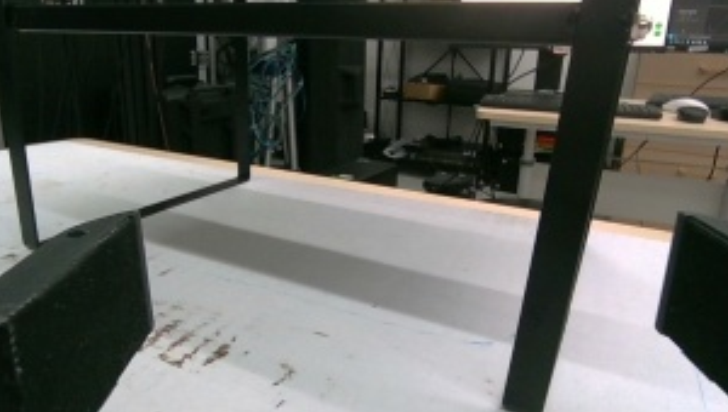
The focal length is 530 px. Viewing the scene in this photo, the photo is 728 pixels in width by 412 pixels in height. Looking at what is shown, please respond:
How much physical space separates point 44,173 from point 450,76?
9.666ft

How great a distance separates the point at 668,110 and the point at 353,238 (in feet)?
4.22

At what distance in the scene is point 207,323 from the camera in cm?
25.4

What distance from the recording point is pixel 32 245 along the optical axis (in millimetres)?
326

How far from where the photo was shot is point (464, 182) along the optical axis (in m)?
1.70

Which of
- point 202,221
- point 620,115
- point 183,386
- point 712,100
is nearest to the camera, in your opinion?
point 183,386

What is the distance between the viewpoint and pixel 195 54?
7.805 ft

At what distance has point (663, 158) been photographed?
1.90 meters

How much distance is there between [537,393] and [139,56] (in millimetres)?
1977

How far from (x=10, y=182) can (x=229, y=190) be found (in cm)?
19.8

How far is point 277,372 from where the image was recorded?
8.64 inches

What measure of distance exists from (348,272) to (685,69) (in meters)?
2.20

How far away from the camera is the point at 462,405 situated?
0.672 feet

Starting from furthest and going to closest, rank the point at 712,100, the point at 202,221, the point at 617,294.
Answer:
1. the point at 712,100
2. the point at 202,221
3. the point at 617,294

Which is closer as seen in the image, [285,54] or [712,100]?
[712,100]

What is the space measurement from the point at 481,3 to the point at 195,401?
17.7 centimetres

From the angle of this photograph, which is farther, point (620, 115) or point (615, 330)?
point (620, 115)

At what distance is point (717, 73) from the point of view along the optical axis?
195.6 centimetres

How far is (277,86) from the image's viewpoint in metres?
2.35

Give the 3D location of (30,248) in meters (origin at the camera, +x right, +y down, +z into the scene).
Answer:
(-0.212, 0.027, 0.330)

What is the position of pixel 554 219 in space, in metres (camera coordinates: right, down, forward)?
(0.062, 0.004, 0.174)

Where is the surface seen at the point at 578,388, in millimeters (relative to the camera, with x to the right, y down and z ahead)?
(88, 75, 217)

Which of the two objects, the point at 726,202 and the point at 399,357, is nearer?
the point at 399,357
